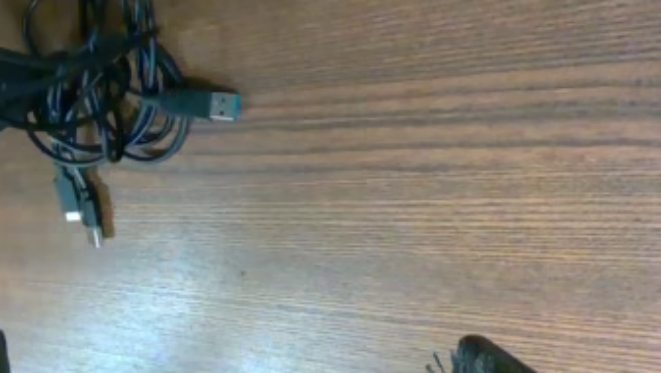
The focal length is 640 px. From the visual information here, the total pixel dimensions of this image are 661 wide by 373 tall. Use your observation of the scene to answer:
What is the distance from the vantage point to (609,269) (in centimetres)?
24.6

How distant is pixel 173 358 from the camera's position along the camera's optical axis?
36.9 cm

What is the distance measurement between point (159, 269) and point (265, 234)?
3.17 inches

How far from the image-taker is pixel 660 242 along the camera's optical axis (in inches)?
9.29

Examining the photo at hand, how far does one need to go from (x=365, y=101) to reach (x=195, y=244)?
128mm

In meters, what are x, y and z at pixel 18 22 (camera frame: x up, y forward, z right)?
(0.098, 0.352, -0.186)

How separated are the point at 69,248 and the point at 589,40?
0.310 metres

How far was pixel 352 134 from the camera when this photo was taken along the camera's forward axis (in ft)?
0.905

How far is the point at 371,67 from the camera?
263mm

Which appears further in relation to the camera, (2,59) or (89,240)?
(89,240)

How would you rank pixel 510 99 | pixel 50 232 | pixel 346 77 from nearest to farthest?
pixel 510 99
pixel 346 77
pixel 50 232

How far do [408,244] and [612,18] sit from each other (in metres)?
0.115

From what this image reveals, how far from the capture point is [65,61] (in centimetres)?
29.2

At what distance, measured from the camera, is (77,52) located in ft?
1.069

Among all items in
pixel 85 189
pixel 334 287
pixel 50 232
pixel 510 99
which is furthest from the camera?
pixel 50 232

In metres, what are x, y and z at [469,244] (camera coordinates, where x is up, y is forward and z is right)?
(-0.022, 0.267, 0.054)

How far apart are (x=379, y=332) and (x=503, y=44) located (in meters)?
0.138

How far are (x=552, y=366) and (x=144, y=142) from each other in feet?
0.702

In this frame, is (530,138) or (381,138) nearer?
(530,138)

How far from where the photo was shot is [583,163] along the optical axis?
239mm

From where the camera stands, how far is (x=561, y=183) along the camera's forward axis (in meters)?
0.244

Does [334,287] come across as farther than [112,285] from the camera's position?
No

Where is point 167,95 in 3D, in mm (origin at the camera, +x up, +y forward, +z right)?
(45, 303, -80)
